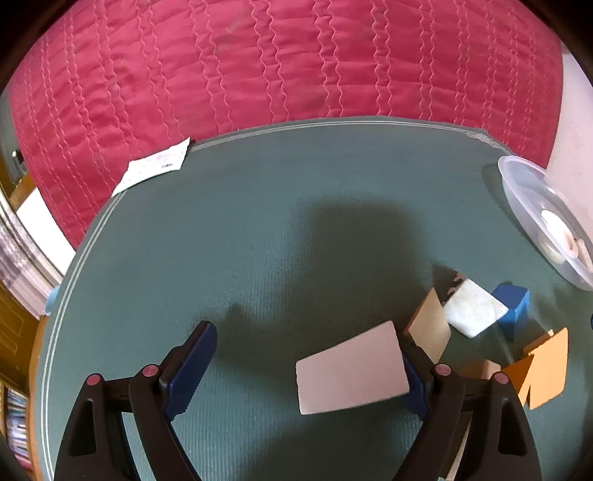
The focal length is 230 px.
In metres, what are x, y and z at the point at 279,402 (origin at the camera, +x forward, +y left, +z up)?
(0.103, 0.010, -0.075)

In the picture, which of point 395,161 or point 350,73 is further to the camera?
point 350,73

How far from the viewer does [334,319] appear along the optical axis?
0.428 ft

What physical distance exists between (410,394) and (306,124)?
383mm

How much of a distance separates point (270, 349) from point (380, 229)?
0.395ft

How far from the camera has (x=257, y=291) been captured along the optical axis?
148mm

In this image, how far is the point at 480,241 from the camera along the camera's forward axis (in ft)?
0.499

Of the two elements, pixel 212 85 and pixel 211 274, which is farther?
pixel 212 85

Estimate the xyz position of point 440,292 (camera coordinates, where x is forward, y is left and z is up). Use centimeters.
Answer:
(13.1, -9.5, -2.2)

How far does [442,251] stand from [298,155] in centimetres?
19.8

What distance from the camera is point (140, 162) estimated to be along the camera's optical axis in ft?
1.072

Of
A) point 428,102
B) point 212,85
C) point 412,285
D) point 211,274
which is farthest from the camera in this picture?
point 428,102

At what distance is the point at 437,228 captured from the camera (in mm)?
166

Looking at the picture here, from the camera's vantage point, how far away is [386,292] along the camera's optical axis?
0.137m

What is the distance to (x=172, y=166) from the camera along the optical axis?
291 mm

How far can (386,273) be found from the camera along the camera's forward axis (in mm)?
146

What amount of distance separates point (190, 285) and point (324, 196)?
13.8 cm
